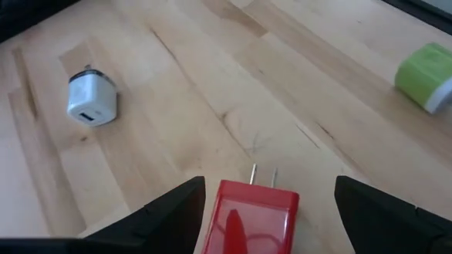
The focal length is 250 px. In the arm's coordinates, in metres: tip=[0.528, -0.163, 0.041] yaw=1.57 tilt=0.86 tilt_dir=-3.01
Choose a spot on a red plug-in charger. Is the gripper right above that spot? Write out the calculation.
Red plug-in charger: pixel (247, 231)
Spot straight below the gripper: (276, 200)
Offset right in the image: about -0.016 m
Offset up in the image: about -0.015 m
Image right, in the arm's axes = (cos(yaw), sin(yaw)) = (cos(1.57), sin(1.57)) = (0.001, 1.000)
Image up, in the arm's axes = (-sin(yaw), cos(yaw)) = (-1.000, 0.001)
Move = offset right * image right + offset up * image up = -0.016 * (0.001, 1.000) + (-0.015) * (-1.000, 0.001) = (0.015, -0.016) m
Goal = tip + move = (0.528, -0.163) + (0.015, -0.016) = (0.543, -0.179) m
Distance to move = sqrt(0.015^2 + (-0.016)^2) = 0.022 m
Lined up (within 0.02 m)? 0.022 >= 0.02, so no
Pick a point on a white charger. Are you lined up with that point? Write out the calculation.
White charger: pixel (91, 98)
Spot straight below the gripper: (276, 200)
Offset right in the image: about -0.136 m
Offset up in the image: about 0.083 m
Image right, in the arm's axes = (cos(yaw), sin(yaw)) = (cos(1.57), sin(1.57)) = (0.001, 1.000)
Image up, in the arm's axes = (-sin(yaw), cos(yaw)) = (-1.000, 0.001)
Move = offset right * image right + offset up * image up = -0.136 * (0.001, 1.000) + 0.083 * (-1.000, 0.001) = (-0.083, -0.136) m
Goal = tip + move = (0.528, -0.163) + (-0.083, -0.136) = (0.445, -0.299) m
Distance to move = sqrt((-0.083)^2 + (-0.136)^2) = 0.159 m
Lined up (within 0.02 m)? 0.159 >= 0.02, so no
